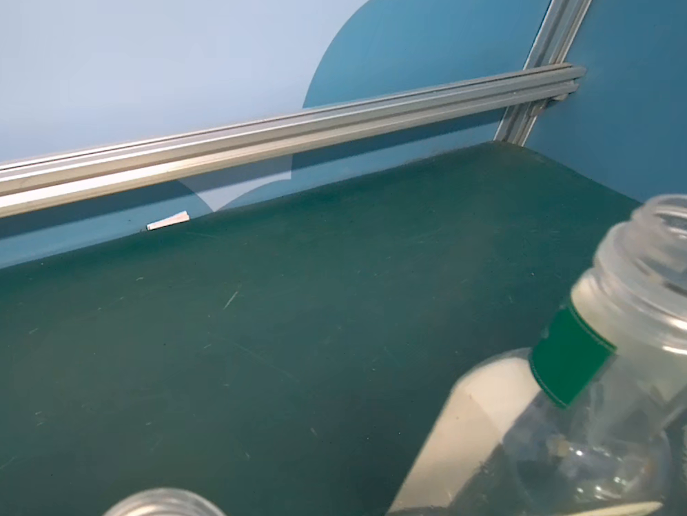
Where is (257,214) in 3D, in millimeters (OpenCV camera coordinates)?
(-92, -41, 483)

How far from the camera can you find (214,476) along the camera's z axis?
0.835 feet

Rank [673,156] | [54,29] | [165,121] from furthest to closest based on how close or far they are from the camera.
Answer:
[673,156]
[165,121]
[54,29]

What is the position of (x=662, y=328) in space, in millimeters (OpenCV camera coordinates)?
(76, 17, 138)

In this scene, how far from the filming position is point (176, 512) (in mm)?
91

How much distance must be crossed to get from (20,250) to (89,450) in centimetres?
21.4

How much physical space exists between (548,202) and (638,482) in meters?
0.49

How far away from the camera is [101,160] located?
35.1 centimetres

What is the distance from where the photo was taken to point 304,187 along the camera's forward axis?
1.841 feet

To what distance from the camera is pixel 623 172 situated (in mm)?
720

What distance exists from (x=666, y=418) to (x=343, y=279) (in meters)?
0.29

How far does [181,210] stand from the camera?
459 mm

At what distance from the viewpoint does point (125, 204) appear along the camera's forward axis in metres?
0.41

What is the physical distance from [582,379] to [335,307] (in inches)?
10.09

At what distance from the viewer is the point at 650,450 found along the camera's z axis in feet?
0.54

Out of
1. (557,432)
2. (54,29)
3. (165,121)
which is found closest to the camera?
(557,432)

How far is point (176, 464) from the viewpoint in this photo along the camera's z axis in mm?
252

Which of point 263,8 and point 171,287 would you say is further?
point 263,8

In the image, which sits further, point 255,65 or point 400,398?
point 255,65

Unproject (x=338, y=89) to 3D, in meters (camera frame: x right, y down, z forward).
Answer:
(-0.012, -0.171, 0.546)

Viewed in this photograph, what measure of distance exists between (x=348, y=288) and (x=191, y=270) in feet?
0.46

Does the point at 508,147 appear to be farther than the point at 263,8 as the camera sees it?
Yes

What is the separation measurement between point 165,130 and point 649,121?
0.58m
